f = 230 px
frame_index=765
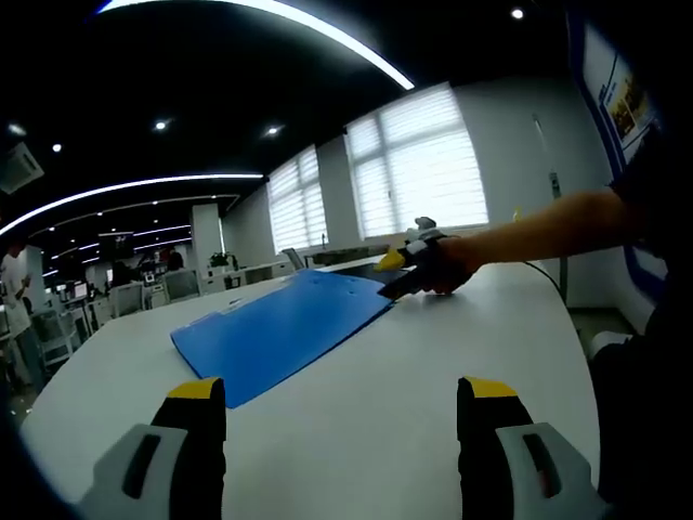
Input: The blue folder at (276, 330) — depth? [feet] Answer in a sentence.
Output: The depth of the blue folder at (276, 330) is 1.0 feet.
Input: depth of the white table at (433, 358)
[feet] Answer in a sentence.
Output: The photo places the white table at (433, 358) at a depth of 0.7 feet.
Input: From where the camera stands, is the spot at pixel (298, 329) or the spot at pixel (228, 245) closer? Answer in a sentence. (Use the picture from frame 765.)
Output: Weighing the spot at pixel (298, 329) against the spot at pixel (228, 245) for camera distance, the nearer is the spot at pixel (298, 329).
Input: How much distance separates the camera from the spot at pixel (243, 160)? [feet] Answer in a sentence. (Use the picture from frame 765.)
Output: Measured from the camera, the spot at pixel (243, 160) is 12.3 feet away.
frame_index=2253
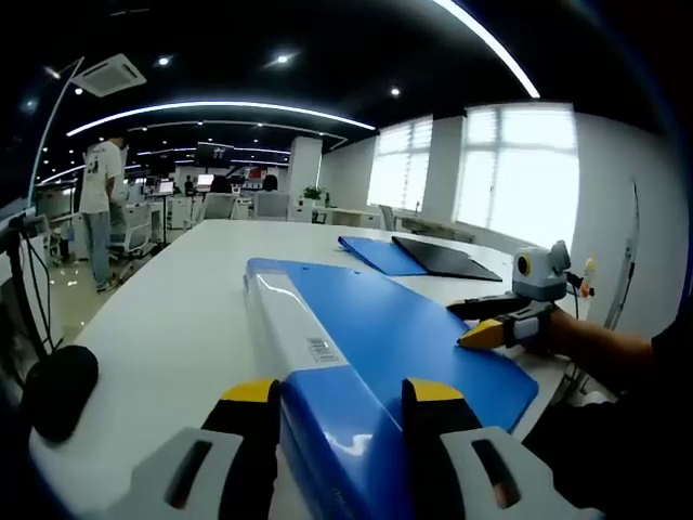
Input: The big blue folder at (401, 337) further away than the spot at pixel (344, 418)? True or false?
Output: true
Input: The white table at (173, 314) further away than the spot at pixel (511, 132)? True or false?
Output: false
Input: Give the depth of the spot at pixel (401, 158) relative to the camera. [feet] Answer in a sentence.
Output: From the viewpoint of this photo, the spot at pixel (401, 158) is 12.7 feet away.
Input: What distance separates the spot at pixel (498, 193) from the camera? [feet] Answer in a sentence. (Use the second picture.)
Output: The z-distance from the camera to the spot at pixel (498, 193) is 7.1 feet.
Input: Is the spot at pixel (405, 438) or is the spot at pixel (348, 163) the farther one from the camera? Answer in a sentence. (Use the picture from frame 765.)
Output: Between the spot at pixel (405, 438) and the spot at pixel (348, 163), the one lying at greater depth is the spot at pixel (348, 163).
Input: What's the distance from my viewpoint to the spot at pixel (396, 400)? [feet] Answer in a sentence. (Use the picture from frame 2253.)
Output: Relative to the camera, the spot at pixel (396, 400) sits at a depth of 0.4 feet.
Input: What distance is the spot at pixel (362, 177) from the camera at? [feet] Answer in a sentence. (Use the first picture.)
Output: The camera is separated from the spot at pixel (362, 177) by 9.6 feet.
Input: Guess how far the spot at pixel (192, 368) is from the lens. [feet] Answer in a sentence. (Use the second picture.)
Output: The depth at the spot at pixel (192, 368) is 0.5 feet.
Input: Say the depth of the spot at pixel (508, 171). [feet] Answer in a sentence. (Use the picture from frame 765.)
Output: Looking through the camera, the spot at pixel (508, 171) is about 5.4 feet away.
